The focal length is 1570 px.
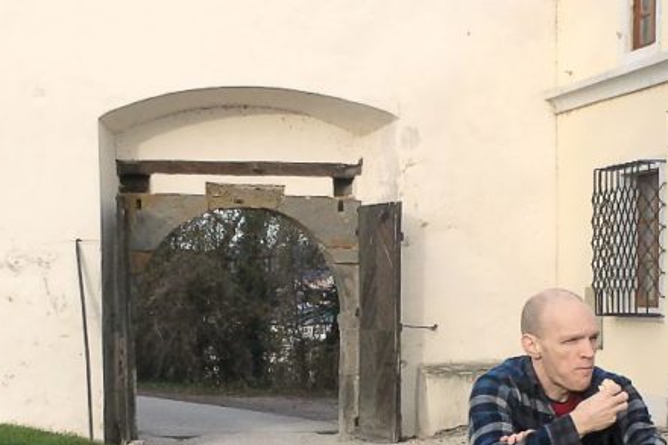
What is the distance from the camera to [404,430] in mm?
17277

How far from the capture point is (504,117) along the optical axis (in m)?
17.5

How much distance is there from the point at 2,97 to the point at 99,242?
1.76m

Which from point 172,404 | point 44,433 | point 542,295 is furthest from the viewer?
point 172,404

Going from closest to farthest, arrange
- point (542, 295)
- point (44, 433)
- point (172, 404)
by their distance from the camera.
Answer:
1. point (542, 295)
2. point (44, 433)
3. point (172, 404)

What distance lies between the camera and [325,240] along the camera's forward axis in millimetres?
17658

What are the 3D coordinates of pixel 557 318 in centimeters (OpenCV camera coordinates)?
(70, 30, 487)

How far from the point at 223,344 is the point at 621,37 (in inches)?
760

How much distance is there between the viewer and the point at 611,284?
16.1 metres

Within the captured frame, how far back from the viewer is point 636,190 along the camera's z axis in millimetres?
15641

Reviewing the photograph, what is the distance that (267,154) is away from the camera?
58.0ft

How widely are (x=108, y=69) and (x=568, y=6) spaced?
504 cm

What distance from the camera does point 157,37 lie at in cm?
1667

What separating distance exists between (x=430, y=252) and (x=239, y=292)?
16.5m

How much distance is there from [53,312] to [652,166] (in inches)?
249

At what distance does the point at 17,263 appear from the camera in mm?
16498

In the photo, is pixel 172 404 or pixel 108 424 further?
pixel 172 404

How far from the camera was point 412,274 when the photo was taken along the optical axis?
17.3 metres

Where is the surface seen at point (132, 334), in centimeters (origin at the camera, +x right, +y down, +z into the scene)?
(-211, 119, 1677)

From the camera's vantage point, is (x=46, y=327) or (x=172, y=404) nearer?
(x=46, y=327)

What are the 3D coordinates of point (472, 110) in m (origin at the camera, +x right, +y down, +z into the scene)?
(1.54, -1.24, 17.40)

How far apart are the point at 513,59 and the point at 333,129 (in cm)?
219

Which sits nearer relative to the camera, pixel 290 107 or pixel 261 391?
pixel 290 107
